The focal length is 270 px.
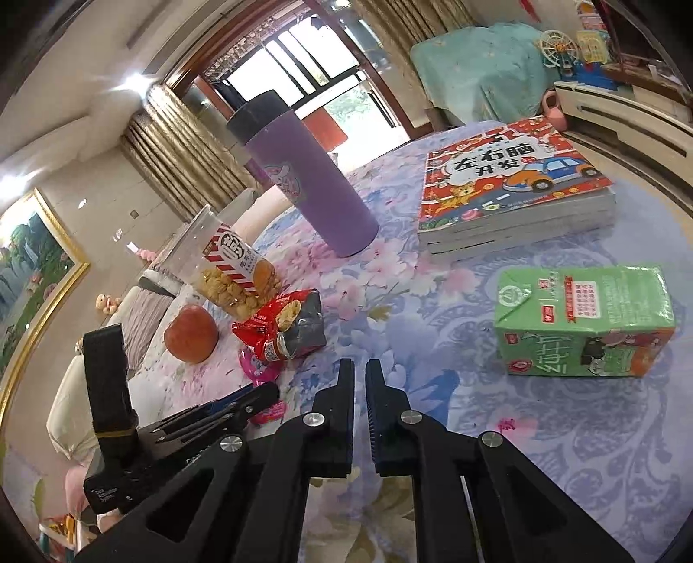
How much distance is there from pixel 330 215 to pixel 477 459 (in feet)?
0.746

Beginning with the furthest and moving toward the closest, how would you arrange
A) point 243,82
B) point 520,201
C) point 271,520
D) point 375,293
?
point 243,82 → point 375,293 → point 520,201 → point 271,520

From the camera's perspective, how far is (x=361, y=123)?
9.189 feet

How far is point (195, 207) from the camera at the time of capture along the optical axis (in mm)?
2215

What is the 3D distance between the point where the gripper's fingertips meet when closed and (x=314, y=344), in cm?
6.9

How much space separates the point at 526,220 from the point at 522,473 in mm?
150

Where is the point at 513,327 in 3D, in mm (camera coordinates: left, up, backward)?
(-58, -11, -84)

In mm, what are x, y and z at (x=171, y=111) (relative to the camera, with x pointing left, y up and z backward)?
(1617, 1656, -1529)

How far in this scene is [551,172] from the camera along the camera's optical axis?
0.455 feet

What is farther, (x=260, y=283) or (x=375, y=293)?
(x=260, y=283)

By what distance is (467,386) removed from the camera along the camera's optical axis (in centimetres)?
11.6

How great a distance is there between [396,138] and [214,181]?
1761mm

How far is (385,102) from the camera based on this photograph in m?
1.843

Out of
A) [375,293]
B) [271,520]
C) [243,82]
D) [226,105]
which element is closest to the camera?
[271,520]

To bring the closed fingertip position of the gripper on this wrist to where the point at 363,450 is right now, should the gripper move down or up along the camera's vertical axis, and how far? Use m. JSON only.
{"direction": "down", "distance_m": 0.043}

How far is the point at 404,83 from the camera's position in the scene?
1.628m

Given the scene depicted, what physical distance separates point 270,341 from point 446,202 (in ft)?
0.554

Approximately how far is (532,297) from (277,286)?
0.927 ft

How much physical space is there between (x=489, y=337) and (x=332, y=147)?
11.228 ft

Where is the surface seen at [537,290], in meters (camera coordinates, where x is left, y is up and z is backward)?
(-0.071, 0.002, -0.085)

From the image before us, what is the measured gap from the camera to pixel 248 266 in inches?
11.43

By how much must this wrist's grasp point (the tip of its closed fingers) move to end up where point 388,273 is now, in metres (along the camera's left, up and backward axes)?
(-0.027, 0.055, -0.079)

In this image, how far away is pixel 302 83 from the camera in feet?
8.123

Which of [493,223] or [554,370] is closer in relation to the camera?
[554,370]

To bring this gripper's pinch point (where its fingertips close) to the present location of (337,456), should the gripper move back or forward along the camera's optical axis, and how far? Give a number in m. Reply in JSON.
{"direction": "back", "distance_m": 0.060}

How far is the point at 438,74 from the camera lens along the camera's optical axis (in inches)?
48.69

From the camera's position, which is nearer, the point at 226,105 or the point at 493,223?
the point at 493,223
